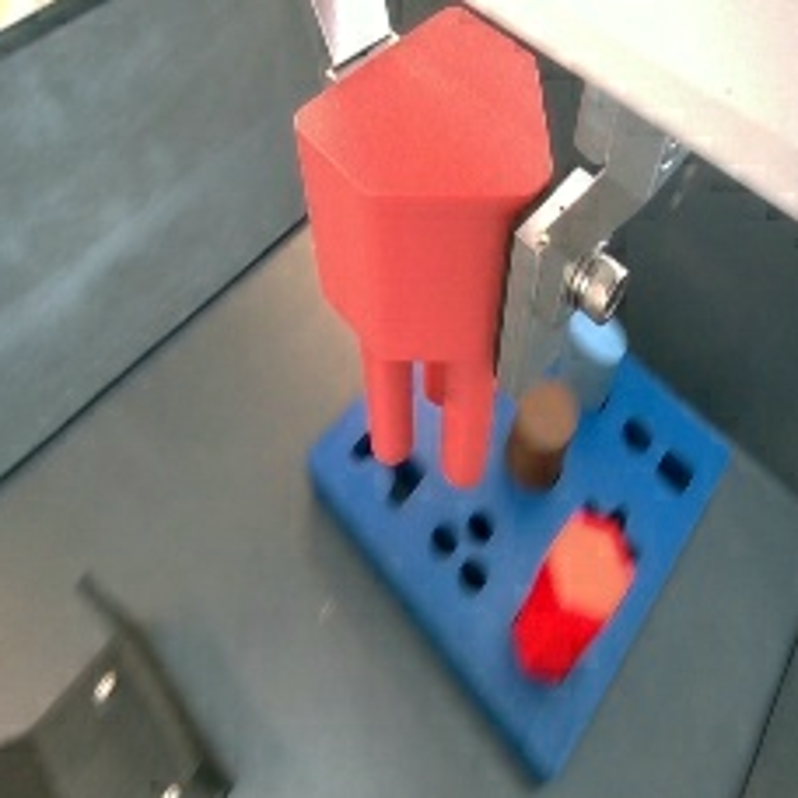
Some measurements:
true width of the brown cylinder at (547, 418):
3.7cm.
